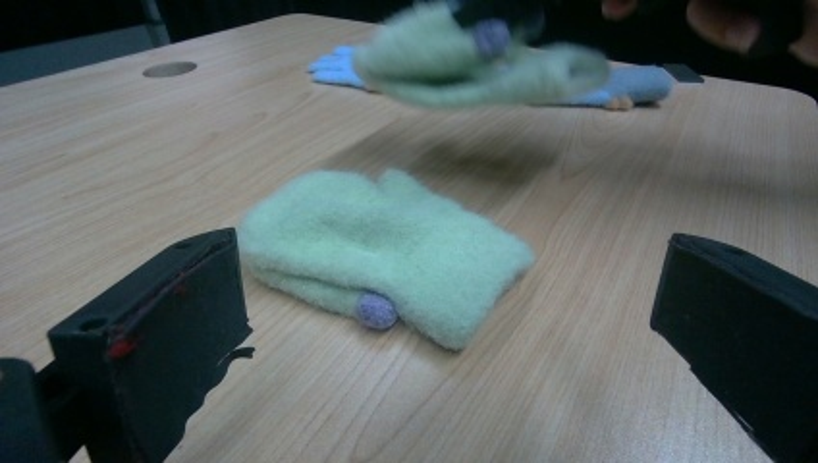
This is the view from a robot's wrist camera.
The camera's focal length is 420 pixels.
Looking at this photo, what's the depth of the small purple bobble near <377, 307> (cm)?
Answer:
Estimated at 15.0 centimeters.
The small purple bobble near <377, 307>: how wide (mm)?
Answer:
Somewhere near 13 millimeters.
